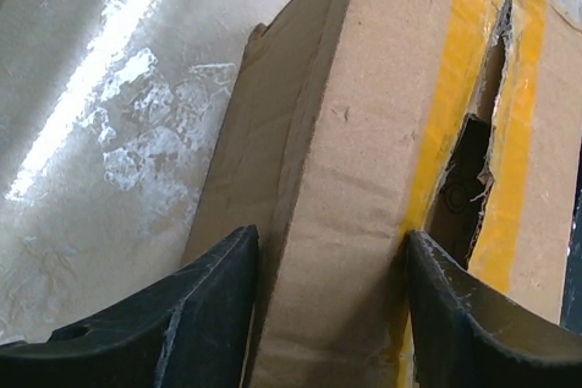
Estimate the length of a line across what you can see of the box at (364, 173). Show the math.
True size: about 16.2 cm
Opposite edges: (216, 153), (572, 201)
Size in pixels = sqrt((572 - 216)^2 + (201 - 153)^2) = 359 px
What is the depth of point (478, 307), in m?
0.09
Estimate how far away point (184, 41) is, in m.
0.25
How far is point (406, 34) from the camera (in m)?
0.15
